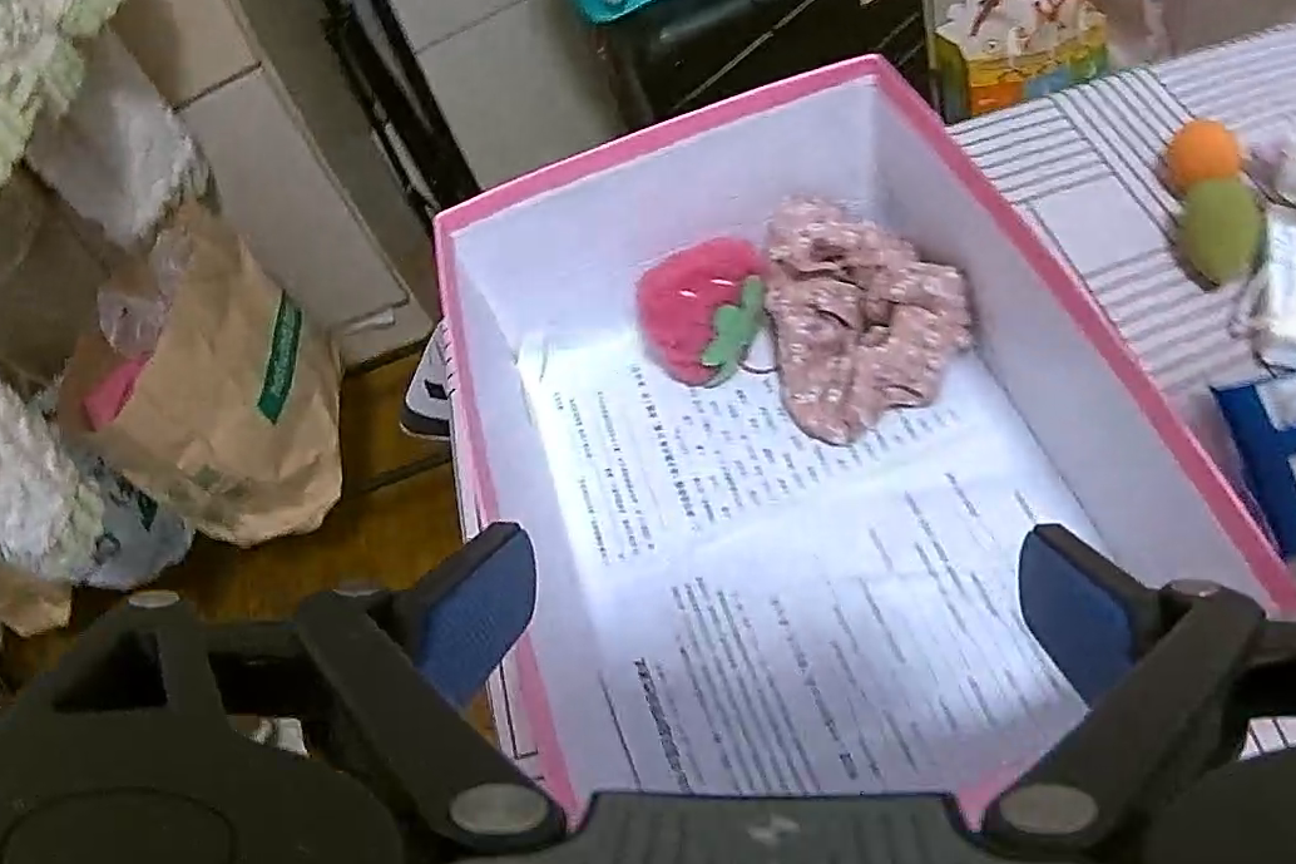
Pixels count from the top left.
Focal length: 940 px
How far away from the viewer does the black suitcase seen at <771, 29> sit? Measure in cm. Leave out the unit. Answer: 93.8
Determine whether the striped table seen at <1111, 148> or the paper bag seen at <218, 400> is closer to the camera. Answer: striped table
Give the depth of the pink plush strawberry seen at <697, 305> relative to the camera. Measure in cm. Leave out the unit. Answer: 40.5
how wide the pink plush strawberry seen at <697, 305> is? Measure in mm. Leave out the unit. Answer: 55
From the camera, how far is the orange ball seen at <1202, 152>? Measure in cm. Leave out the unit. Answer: 43.7
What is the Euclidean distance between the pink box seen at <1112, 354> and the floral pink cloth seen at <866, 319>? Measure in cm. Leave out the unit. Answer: 14.3
